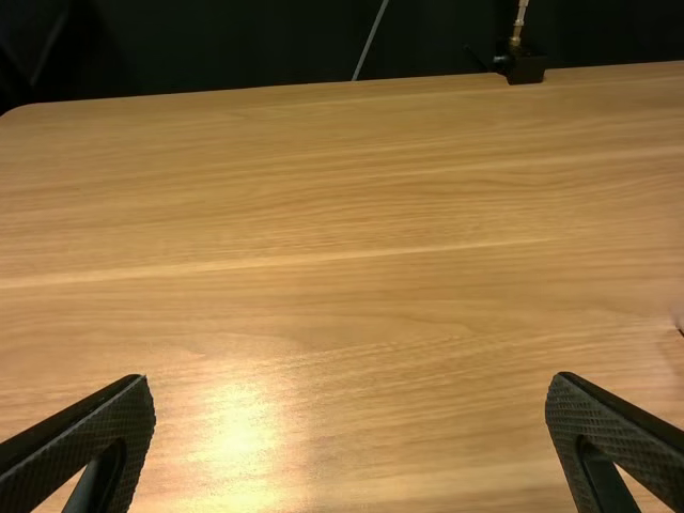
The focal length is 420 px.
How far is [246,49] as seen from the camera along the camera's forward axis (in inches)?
22.57

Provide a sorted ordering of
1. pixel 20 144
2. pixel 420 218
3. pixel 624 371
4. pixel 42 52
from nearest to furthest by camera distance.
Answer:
1. pixel 624 371
2. pixel 420 218
3. pixel 20 144
4. pixel 42 52

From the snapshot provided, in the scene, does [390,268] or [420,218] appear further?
[420,218]

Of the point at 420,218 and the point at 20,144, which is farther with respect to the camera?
the point at 20,144

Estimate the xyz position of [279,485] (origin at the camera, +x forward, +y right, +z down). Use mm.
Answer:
(196, -31, 109)

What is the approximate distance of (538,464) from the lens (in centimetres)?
19.8

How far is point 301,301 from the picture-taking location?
282 mm

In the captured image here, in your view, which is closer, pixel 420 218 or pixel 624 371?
pixel 624 371

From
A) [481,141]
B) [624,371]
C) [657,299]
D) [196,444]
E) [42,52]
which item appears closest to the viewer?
[196,444]

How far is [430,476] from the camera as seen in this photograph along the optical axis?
0.645 ft

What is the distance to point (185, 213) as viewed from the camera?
0.362 m

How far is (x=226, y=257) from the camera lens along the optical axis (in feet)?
1.040

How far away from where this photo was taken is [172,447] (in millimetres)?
211

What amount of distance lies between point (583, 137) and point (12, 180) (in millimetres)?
585

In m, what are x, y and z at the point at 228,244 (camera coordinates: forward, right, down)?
(0.329, -0.092, -0.008)

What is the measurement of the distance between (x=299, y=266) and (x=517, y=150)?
26.3cm

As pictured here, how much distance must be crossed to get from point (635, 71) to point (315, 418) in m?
0.638

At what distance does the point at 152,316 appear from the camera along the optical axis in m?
0.276

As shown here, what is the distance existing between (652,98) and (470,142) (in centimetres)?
26.1

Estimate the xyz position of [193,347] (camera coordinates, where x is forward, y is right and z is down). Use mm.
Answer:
(257, -93, 58)

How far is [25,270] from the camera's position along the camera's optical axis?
314mm

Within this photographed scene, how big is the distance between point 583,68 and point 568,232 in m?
0.391

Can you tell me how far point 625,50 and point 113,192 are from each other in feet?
2.412
